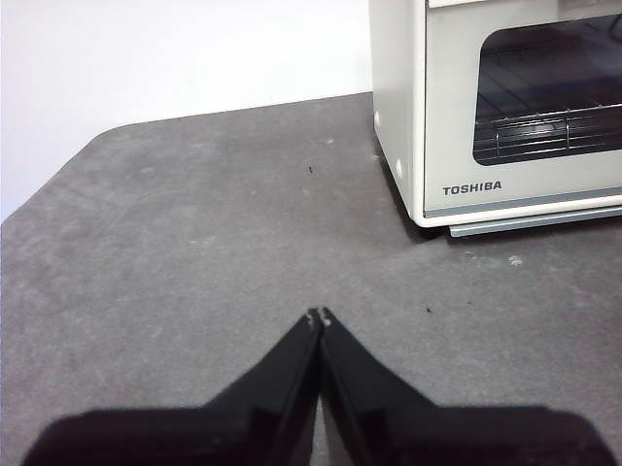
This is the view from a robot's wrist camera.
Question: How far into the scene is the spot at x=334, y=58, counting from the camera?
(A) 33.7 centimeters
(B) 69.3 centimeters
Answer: (B) 69.3 centimeters

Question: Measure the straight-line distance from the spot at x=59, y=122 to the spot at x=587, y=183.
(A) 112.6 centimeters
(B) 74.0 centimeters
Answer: (B) 74.0 centimeters

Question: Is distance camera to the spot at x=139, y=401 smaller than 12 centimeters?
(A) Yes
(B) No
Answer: (B) No

